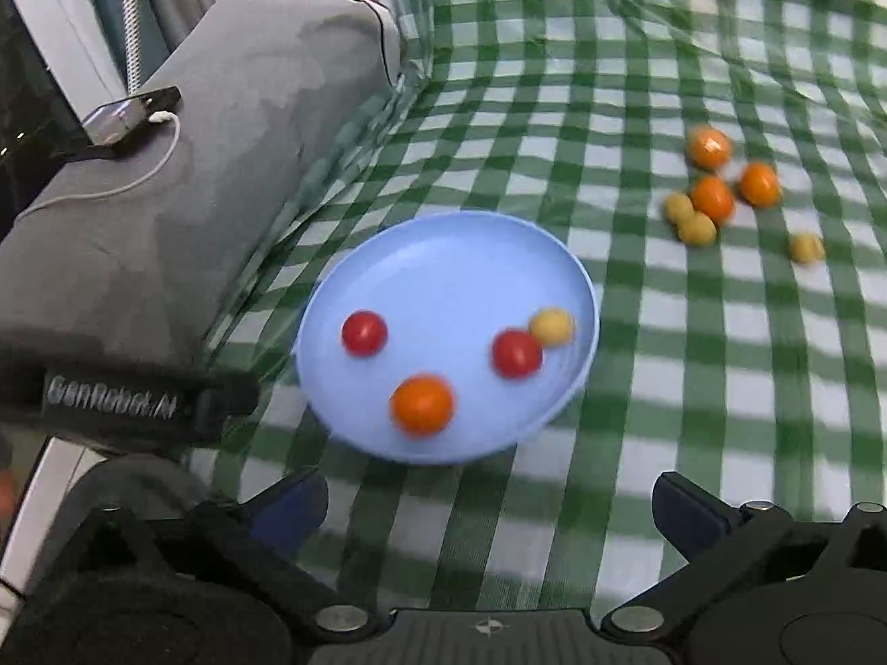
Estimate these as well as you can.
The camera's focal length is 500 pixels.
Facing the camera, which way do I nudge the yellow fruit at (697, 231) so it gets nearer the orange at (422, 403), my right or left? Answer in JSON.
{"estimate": "right"}

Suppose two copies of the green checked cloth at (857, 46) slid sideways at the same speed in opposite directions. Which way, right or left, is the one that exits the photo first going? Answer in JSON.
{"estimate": "right"}

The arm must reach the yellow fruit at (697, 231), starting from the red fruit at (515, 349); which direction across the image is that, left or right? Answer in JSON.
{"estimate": "right"}

